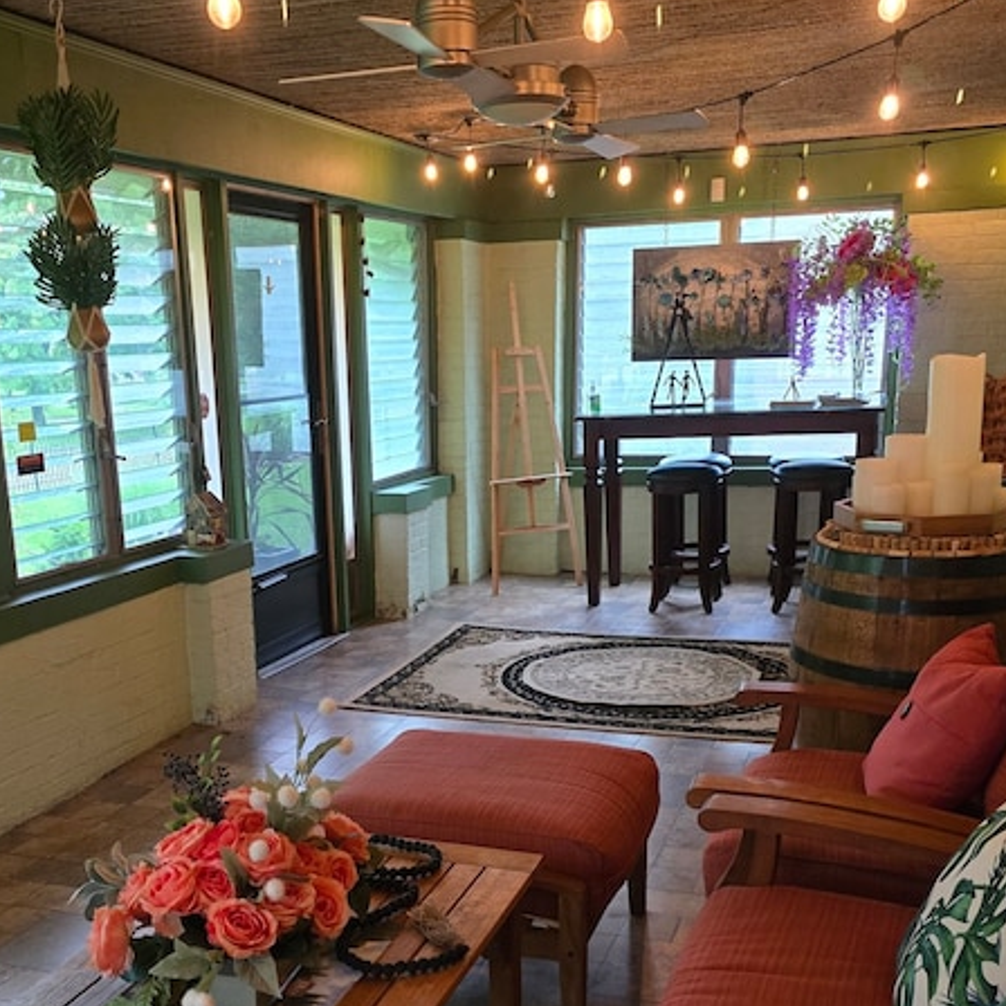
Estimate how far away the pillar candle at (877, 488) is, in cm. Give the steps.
Opposite edges: (877, 457), (877, 519)
Actual span ≈ 15.6 cm
Span in pixels = 519 − 457 = 62 px
Focal length ≈ 1260 px
Distance from the camera = focal length × actual span / span in pixels = 1260 × 15.6 / 62 = 317.0 cm
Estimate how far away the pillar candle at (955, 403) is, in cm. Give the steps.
Opposite edges: (958, 354), (952, 466)
Actual span ≈ 28.6 cm
Span in pixels = √((958 − 952)² + (466 − 354)²) = 112 px
Distance from the camera = focal length × actual span / span in pixels = 1260 × 28.6 / 112 = 321.8 cm
